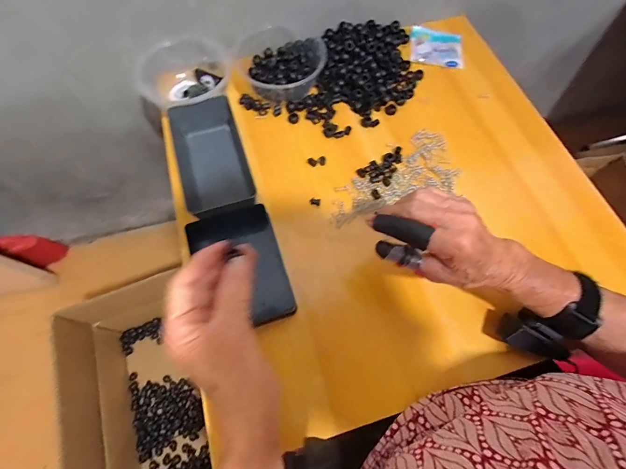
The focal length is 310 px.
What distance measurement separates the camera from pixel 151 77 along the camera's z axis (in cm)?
51.2

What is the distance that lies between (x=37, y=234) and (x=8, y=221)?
0.073m

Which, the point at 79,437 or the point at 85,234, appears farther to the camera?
the point at 85,234

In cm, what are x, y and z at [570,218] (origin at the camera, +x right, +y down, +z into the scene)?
(36.3, -2.2, 44.4)

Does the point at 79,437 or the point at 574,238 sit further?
the point at 79,437

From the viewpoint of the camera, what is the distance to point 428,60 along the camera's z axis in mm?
570

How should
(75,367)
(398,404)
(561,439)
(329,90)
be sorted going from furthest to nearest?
(75,367) > (329,90) > (398,404) > (561,439)

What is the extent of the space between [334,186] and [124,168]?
585mm

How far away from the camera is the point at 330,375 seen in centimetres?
36.0

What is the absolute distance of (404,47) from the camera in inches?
22.43

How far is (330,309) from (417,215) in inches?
6.75

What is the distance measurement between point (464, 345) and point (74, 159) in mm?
834

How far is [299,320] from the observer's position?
385 millimetres

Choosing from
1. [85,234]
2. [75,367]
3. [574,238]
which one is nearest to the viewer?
[574,238]

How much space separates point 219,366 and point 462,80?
23.01 inches

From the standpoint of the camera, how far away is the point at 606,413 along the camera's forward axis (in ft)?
0.764

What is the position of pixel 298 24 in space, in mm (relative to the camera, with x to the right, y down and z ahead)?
(-27, -383, 575)

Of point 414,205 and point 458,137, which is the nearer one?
point 414,205

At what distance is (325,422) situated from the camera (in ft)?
1.094

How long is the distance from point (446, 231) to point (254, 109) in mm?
381

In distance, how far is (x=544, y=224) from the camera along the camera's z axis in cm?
44.7

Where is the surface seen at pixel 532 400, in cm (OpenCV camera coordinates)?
(19.1, 14.4, 27.4)

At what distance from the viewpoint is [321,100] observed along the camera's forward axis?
518 mm
